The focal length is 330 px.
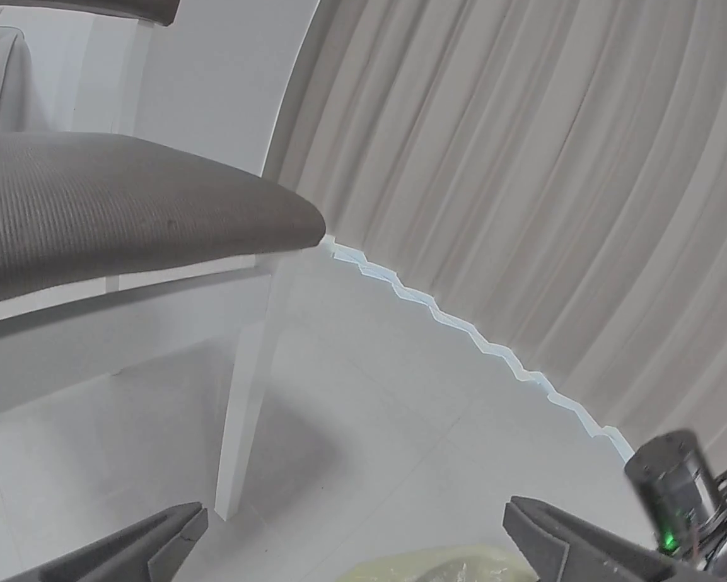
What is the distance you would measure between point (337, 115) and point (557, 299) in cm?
140.0

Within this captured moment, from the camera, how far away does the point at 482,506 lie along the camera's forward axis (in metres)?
0.564

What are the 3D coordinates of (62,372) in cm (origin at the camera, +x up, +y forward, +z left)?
(-3.4, 11.8, 14.6)

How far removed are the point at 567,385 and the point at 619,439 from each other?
32.9 centimetres

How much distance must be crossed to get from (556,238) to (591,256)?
0.482ft

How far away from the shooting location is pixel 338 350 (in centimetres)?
90.4

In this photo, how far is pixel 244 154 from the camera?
1869 mm

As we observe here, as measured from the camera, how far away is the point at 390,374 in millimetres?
893

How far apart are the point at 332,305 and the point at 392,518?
769 millimetres

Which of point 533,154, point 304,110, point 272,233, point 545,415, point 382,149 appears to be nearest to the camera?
point 272,233

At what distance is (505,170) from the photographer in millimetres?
1233

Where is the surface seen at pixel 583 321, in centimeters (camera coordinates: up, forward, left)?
(-9.0, 111.9, -84.4)

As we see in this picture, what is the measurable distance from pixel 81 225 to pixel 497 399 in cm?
110.4

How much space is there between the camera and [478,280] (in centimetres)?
135.2

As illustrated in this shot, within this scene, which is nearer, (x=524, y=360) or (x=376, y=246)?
(x=524, y=360)

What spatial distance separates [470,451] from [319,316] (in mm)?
608

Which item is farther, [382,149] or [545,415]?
[382,149]

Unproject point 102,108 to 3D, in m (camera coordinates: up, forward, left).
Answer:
(0.523, 0.677, 0.682)

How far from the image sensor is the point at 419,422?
2.452 ft

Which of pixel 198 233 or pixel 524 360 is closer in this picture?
pixel 198 233

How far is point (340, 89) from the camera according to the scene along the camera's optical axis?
64.35 inches

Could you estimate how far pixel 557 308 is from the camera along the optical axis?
3.806ft

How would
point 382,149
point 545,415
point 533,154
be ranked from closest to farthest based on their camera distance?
point 545,415 < point 533,154 < point 382,149
